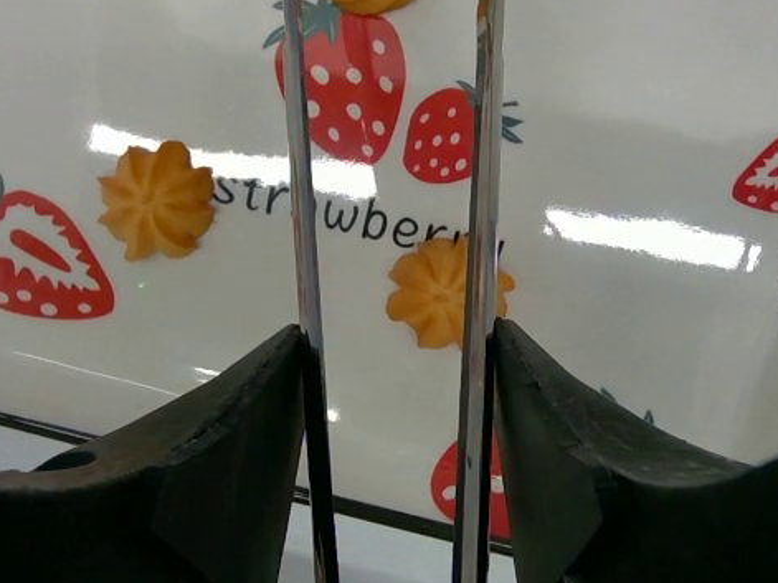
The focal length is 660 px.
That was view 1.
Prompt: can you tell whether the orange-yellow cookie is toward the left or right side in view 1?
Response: Left

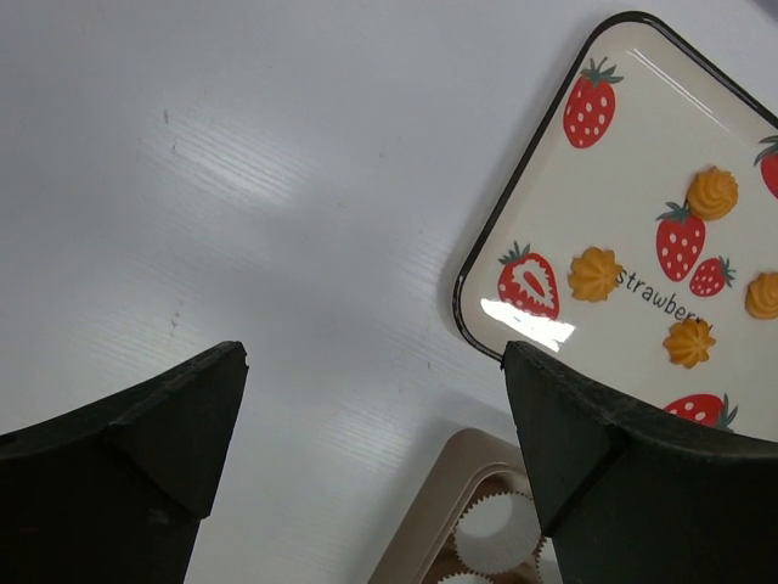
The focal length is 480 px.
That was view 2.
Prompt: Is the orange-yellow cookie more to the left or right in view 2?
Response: Right

